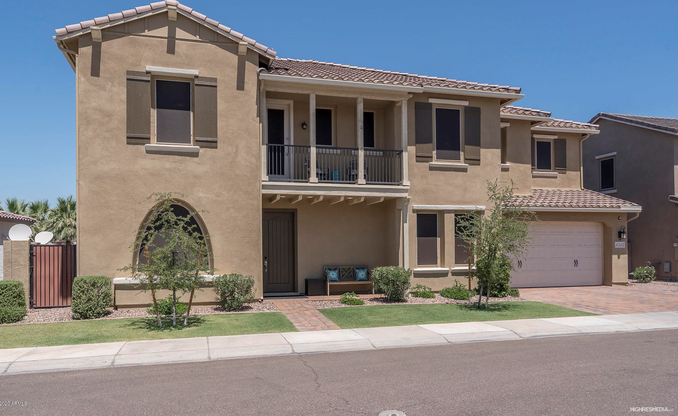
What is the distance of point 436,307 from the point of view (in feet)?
45.5

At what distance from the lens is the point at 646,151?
2280cm

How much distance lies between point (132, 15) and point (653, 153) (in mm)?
21606

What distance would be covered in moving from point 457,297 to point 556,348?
6.27m

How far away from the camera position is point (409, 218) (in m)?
16.4

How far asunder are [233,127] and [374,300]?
646cm

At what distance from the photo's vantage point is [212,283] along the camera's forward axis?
45.5ft

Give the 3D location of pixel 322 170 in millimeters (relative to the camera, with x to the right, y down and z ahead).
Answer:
(-543, -1207, 16250)

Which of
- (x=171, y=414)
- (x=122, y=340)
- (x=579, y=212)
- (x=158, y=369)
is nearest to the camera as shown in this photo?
(x=171, y=414)

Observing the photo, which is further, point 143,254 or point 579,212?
point 579,212

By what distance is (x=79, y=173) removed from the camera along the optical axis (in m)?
13.1

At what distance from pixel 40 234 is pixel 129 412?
990cm

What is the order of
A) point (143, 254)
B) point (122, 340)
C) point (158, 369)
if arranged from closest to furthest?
point (158, 369), point (122, 340), point (143, 254)

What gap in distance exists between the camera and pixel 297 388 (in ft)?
22.2

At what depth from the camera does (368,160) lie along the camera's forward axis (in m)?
16.7

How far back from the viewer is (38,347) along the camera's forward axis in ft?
30.1

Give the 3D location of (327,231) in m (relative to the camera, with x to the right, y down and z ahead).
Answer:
(-0.39, 0.76, 16.59)

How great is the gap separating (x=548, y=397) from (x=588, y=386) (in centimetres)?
86

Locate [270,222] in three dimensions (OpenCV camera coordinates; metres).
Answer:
(-2.19, 0.48, 16.28)

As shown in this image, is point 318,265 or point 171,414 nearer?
point 171,414

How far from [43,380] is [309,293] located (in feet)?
30.3

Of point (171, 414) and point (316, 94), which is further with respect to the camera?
point (316, 94)

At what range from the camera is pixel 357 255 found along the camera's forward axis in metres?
16.9
